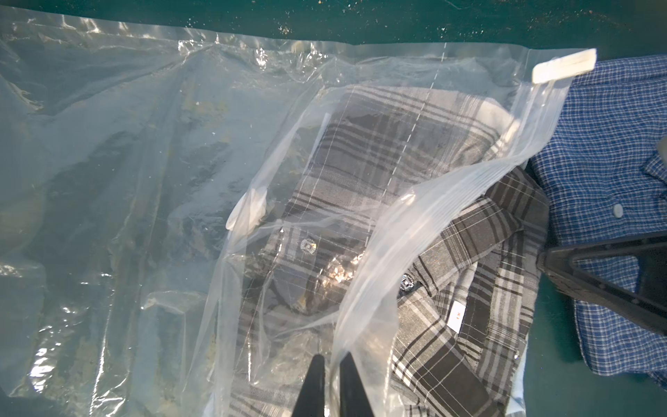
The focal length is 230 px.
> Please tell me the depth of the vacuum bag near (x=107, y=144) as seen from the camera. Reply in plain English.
Roughly 213 mm from the viewpoint.
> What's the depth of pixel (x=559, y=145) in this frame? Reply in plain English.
Somewhere near 232 mm.
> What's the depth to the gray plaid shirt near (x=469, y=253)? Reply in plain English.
199 mm, roughly.
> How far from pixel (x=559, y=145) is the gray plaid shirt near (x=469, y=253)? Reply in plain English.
approx 149 mm
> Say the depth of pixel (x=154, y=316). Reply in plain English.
Its depth is about 197 mm.
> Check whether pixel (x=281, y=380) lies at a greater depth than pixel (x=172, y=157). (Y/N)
N
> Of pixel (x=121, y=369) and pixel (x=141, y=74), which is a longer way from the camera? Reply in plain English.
Pixel (x=141, y=74) is deeper.
